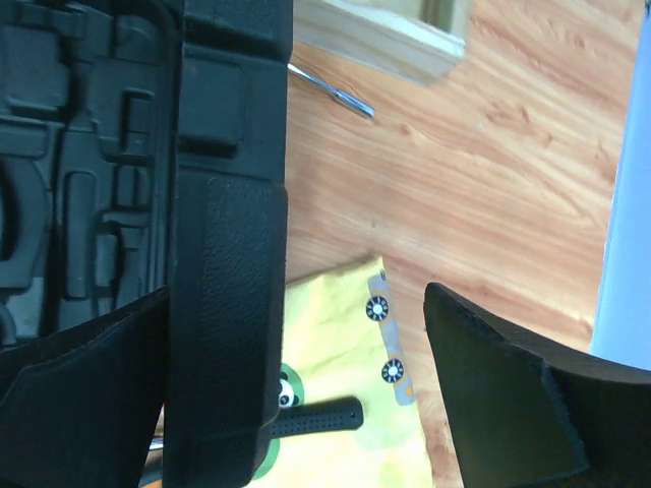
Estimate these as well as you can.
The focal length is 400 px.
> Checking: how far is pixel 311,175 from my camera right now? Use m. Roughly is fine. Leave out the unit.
0.31
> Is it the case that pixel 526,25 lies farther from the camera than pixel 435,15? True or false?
True.
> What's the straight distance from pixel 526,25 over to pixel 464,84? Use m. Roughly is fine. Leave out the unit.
0.11
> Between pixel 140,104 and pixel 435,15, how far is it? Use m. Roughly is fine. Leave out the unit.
0.25
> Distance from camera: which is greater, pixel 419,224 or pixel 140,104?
pixel 419,224
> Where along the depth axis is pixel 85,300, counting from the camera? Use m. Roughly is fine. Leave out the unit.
0.23
